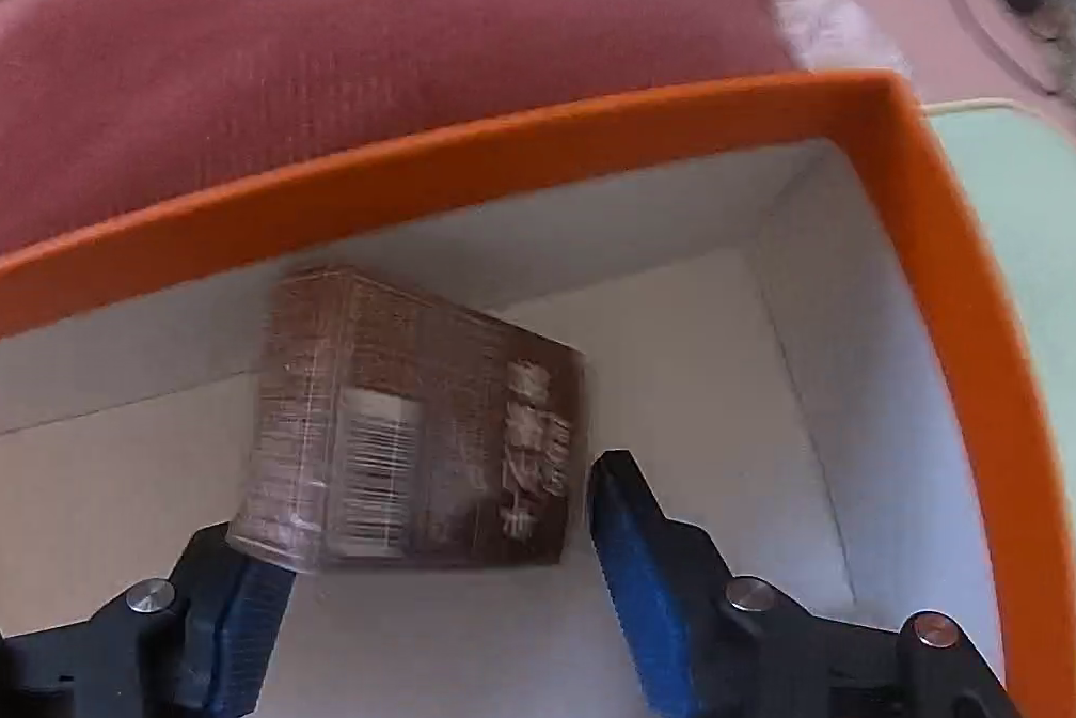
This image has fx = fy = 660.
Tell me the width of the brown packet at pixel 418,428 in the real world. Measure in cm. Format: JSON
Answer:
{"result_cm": 3.8}
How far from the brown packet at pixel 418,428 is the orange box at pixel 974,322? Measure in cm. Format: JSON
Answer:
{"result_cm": 8.2}
